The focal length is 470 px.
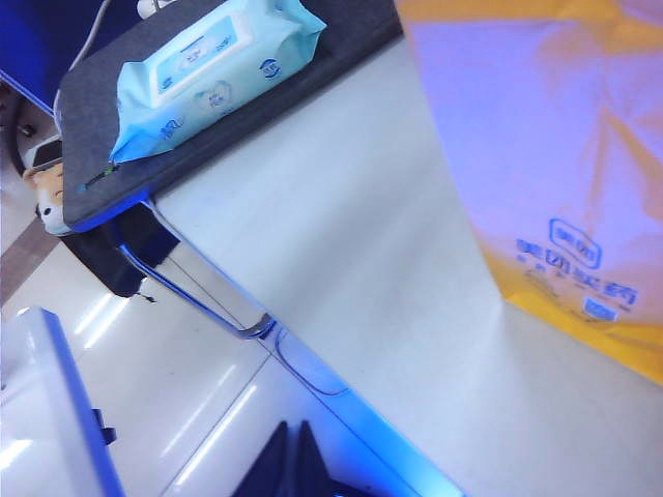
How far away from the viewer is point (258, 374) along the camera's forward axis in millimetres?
1318

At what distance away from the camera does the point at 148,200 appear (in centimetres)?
47.6

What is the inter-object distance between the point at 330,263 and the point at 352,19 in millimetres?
245

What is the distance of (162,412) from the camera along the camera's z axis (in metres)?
1.40

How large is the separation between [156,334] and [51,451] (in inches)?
48.65

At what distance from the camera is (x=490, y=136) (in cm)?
13.6

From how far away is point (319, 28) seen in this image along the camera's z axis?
0.42 m

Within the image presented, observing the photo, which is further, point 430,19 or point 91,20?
point 91,20

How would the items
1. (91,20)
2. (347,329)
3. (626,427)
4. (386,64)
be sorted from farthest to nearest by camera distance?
1. (91,20)
2. (386,64)
3. (347,329)
4. (626,427)

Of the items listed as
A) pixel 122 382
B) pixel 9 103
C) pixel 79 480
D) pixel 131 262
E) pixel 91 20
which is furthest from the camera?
pixel 9 103

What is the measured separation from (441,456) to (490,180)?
0.547 feet

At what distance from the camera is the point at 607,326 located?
202mm

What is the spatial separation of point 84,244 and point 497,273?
1.01m

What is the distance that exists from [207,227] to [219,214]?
0.01 metres

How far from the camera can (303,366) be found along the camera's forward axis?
1.27 meters

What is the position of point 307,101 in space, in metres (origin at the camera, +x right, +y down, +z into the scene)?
(-0.029, -0.139, 0.452)

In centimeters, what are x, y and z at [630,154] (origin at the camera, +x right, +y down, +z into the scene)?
(6.8, -2.1, 10.9)

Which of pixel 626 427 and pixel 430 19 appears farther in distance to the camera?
pixel 626 427

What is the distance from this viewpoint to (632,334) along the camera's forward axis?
0.646 feet

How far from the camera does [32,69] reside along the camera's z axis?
632 mm

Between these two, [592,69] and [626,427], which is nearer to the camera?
[592,69]

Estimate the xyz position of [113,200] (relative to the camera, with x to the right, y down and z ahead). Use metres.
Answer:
(-0.218, -0.045, 0.461)

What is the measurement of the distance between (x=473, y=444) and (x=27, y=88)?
0.70 meters
